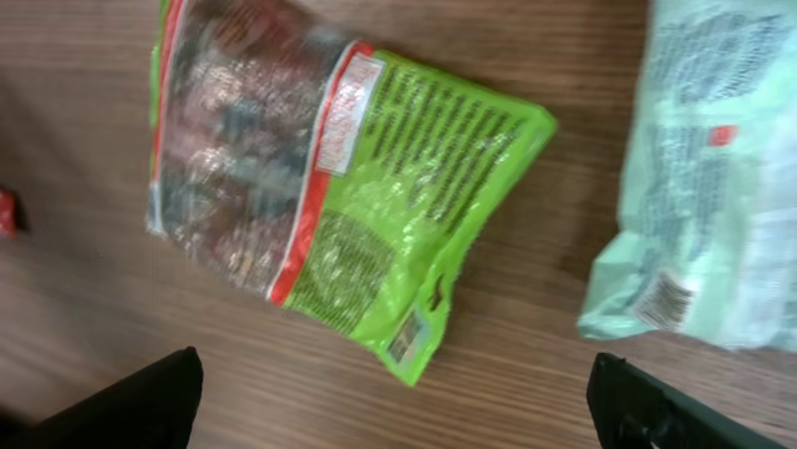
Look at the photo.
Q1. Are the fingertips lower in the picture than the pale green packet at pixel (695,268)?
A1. yes

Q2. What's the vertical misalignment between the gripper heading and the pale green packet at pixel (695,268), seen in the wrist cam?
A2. 0.9 centimeters up

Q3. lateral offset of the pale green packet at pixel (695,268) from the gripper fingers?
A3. 9.0 centimeters to the right

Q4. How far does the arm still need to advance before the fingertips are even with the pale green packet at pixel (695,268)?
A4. approximately 3.3 centimeters

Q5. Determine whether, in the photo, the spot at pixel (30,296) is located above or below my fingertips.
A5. above

